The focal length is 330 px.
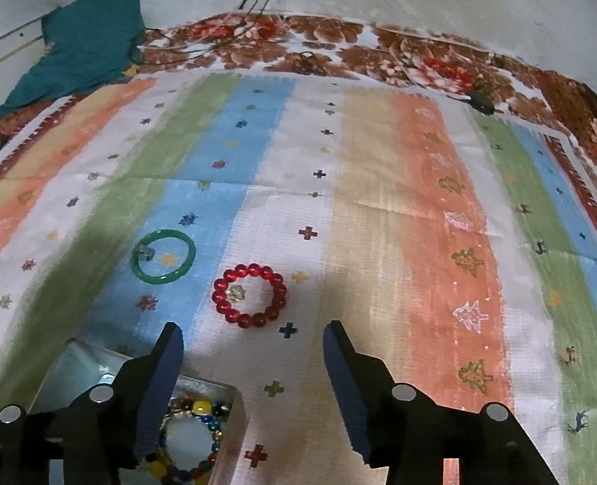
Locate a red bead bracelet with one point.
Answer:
(250,294)

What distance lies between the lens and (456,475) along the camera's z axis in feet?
0.642

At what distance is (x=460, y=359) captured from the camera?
27.0 cm

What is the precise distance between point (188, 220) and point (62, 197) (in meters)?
0.220

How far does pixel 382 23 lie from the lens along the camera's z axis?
79.0 cm

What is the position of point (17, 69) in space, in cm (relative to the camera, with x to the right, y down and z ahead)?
(-94.8, -62.8, 70.6)

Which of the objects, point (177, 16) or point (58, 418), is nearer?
point (58, 418)

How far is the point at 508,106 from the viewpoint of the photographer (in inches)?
25.59

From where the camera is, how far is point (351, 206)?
1.275 feet

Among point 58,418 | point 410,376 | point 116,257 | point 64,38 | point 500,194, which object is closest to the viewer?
point 58,418

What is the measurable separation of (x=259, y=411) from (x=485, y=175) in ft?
1.548

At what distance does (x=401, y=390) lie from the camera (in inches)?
3.09

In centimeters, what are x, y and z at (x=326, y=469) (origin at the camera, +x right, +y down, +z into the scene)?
(2.7, 16.9, 20.3)

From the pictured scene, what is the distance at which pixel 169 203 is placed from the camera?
0.391 metres

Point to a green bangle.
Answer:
(166,256)

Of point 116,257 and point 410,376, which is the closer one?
point 410,376

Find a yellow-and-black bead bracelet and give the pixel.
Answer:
(190, 459)

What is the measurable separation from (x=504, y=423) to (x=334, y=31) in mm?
968

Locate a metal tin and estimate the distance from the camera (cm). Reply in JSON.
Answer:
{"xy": [230, 427], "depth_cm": 17.5}

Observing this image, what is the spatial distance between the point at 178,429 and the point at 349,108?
0.564 m

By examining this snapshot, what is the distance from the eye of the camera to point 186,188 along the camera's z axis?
0.410 metres
